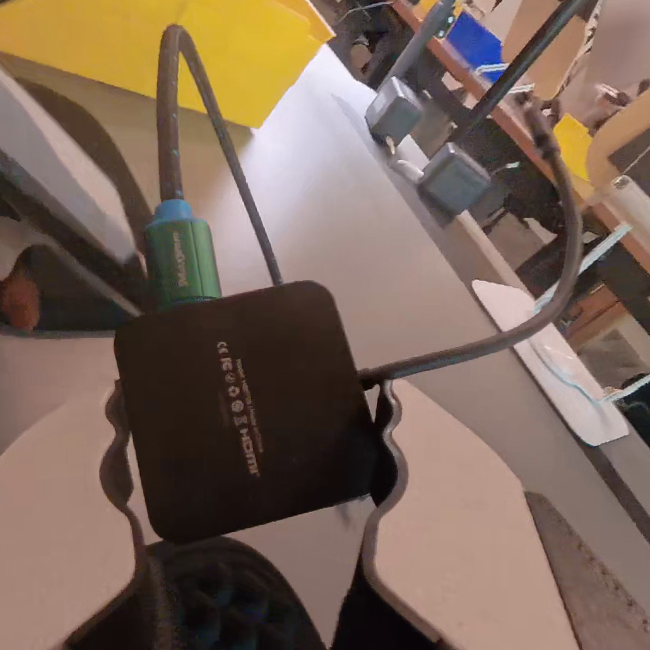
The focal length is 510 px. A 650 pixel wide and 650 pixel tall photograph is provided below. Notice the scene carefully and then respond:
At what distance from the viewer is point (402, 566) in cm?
7.3

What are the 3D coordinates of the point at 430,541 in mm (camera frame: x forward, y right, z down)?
(78, 16, 35)

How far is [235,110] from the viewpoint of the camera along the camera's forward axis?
0.50 m

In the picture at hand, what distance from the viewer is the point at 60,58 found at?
1.242 ft

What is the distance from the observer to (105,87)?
0.41 m

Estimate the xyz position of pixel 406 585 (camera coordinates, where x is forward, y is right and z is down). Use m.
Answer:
(0.069, 0.011, 0.038)

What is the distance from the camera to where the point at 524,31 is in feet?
7.11

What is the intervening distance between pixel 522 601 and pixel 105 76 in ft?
1.49

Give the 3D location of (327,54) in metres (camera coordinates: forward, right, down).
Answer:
(0.948, -0.010, -0.429)

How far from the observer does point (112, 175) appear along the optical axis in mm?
311

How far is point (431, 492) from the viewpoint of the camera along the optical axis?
8.9 cm

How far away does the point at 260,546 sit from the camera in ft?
0.73

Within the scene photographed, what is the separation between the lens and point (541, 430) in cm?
50.4
